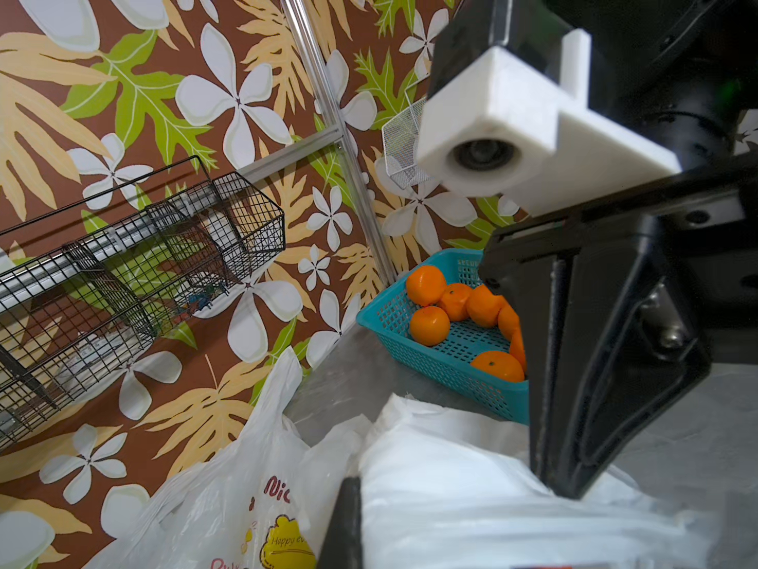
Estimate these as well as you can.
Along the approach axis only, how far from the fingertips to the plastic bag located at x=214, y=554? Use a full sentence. The along-axis distance from the fingertips to the plastic bag located at x=214, y=554 works out to 15.2cm.
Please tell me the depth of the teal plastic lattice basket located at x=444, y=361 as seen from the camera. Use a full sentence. From the viewpoint of this photo, the teal plastic lattice basket located at x=444, y=361 is 46.0cm away.
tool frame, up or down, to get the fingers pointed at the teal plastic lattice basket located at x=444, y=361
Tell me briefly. It's down in the gripper's frame.
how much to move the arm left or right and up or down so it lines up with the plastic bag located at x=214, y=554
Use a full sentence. The end effector points straight at the plastic bag located at x=214, y=554 after shifting 15.1cm left and 29.6cm down.
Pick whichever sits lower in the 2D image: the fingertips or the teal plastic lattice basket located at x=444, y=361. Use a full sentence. The fingertips are lower in the 2D image.
